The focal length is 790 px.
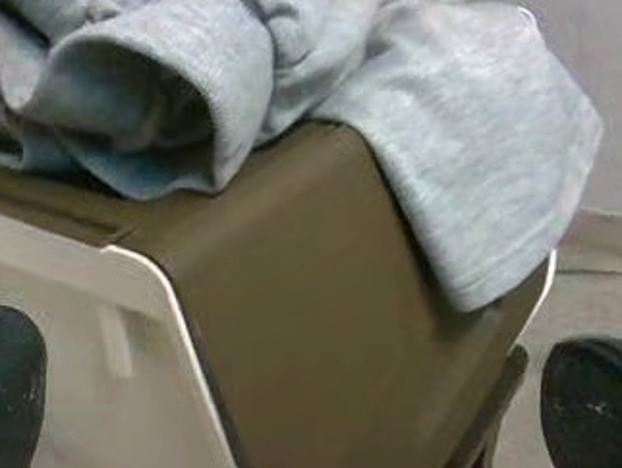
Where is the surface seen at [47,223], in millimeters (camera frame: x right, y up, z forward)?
(-88, 4, 256)

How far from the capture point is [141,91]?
25.7 cm

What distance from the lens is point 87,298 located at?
0.847 ft

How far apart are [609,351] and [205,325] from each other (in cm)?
17.5

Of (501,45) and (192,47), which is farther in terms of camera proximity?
(501,45)

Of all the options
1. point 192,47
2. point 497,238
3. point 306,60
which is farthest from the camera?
point 497,238

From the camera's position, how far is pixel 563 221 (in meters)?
0.423

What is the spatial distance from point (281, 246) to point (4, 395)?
0.688 feet

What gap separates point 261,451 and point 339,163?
121 millimetres

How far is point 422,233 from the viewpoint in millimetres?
354

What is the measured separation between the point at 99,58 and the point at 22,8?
7.0 centimetres

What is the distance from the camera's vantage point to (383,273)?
0.345m

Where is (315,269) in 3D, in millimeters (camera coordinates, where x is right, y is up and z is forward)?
(2, -14, 307)

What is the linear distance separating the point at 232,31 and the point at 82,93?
5.5 centimetres

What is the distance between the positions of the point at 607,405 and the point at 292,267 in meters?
0.211

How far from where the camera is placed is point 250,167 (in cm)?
29.7

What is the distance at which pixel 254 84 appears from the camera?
277 mm

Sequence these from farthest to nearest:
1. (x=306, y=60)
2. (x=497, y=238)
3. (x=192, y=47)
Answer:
(x=497, y=238) → (x=306, y=60) → (x=192, y=47)

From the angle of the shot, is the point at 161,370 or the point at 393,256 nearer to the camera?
the point at 161,370

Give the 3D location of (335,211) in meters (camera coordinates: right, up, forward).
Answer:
(0.009, 0.008, 0.319)

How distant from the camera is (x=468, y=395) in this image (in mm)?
443

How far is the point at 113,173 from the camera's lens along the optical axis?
0.276m
